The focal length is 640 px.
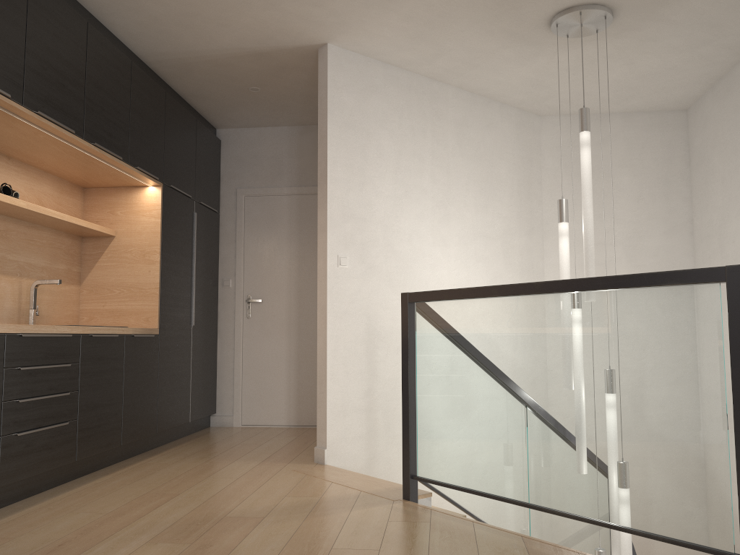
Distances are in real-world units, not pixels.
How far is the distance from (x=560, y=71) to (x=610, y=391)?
10.1 feet

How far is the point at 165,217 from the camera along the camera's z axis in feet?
15.3

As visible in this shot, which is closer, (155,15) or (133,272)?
(155,15)

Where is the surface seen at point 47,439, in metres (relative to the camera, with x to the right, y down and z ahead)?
(-1.63, 0.82, 3.24)

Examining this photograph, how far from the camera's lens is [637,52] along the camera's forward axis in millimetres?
4349

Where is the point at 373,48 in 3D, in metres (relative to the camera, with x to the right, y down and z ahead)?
(0.03, -1.53, 4.28)

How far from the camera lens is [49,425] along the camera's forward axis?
10.8 ft

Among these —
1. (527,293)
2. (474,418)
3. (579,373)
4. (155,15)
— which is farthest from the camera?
(155,15)

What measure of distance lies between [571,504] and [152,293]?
3.23 meters

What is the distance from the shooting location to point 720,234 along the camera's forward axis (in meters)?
4.85

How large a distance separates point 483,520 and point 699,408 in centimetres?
165

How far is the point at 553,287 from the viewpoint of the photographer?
8.20 feet

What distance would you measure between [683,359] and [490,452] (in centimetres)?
94

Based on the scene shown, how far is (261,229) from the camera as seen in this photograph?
5.78 meters

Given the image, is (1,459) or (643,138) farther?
(643,138)

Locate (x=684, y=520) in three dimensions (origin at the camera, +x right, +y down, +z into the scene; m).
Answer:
(1.02, 0.79, 2.08)

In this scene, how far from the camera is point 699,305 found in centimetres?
209

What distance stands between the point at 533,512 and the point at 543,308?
167 centimetres

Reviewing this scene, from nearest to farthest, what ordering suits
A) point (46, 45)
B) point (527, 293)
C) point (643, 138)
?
point (527, 293) → point (46, 45) → point (643, 138)

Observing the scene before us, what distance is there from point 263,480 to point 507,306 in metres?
1.74

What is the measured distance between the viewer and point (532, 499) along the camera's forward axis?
8.36 ft

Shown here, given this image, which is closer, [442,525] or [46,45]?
[442,525]

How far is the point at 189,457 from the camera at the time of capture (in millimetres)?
4196
